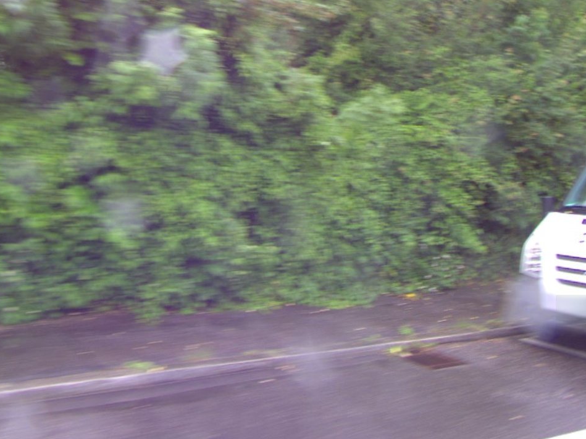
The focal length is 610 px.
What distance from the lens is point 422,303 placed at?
829 cm

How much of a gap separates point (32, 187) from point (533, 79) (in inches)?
265

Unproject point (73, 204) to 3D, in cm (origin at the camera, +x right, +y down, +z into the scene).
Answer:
(-209, -13, 557)

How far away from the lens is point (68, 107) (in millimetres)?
5820

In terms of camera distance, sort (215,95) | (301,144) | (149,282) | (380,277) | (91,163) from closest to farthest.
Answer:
(91,163), (149,282), (215,95), (301,144), (380,277)

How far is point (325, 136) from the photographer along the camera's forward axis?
738 cm

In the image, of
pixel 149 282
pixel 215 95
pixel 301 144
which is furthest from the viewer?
pixel 301 144

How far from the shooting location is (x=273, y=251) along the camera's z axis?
7328 mm

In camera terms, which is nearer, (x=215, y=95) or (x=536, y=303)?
(x=536, y=303)

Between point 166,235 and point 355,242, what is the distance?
286cm

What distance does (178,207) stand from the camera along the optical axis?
6.28 m

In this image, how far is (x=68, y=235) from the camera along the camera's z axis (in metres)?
5.69

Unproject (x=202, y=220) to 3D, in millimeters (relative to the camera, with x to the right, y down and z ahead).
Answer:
(-964, 15, 6408)

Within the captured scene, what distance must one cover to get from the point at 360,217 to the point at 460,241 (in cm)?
158

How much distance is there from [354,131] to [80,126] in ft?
13.3

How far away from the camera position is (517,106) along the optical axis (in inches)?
345

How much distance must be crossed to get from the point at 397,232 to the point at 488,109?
7.13 ft

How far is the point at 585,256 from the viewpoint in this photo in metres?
5.86

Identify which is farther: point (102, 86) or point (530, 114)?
point (530, 114)

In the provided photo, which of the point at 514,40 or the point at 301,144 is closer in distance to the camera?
the point at 301,144

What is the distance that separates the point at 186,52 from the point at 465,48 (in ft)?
17.3

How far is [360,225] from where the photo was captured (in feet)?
26.3

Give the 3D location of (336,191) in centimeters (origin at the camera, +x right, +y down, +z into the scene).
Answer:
(53, -35, 794)
